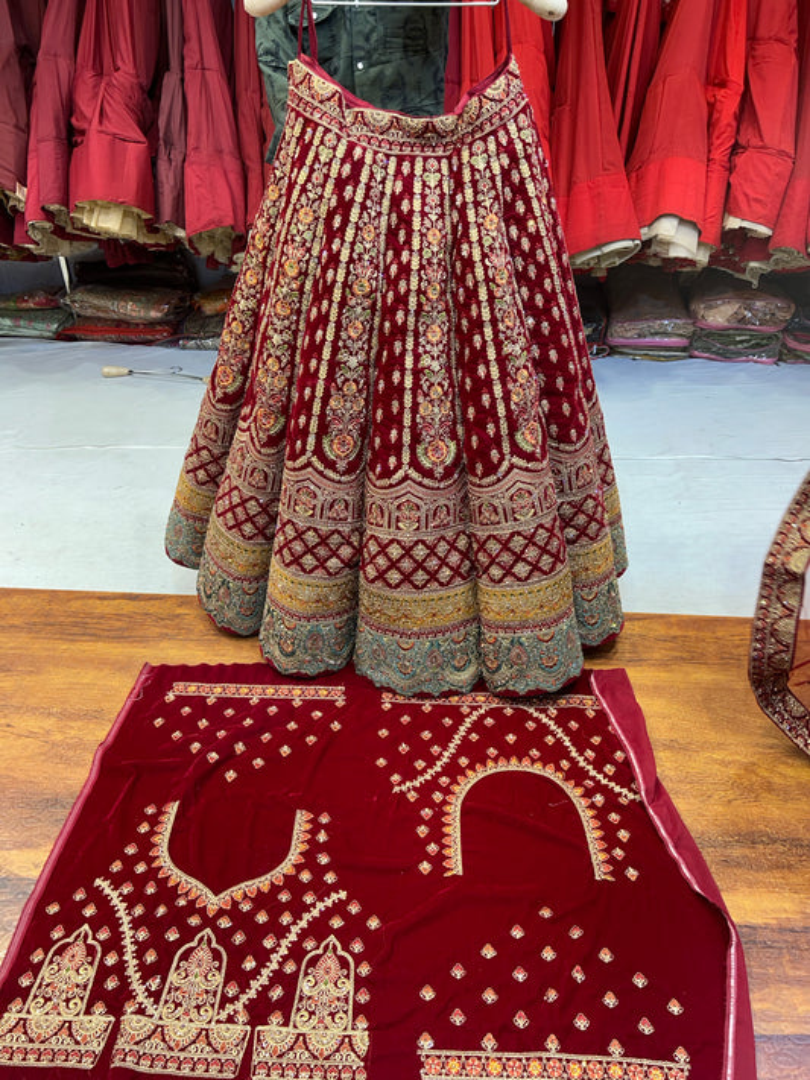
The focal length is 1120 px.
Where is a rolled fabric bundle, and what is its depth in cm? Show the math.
Pixel: (128, 304)
Edge pixels: (63, 301), (187, 306)
Size in the image = sqrt((187 - 63)^2 + (306 - 301)^2) = 124 px
Real size: about 35.0 cm
Distance from the camera = focal length * real size / size in the image = 1120 * 35.0 / 124 = 316.1 cm
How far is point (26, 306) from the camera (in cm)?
324.3
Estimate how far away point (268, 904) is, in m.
1.32
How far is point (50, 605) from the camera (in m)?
1.84
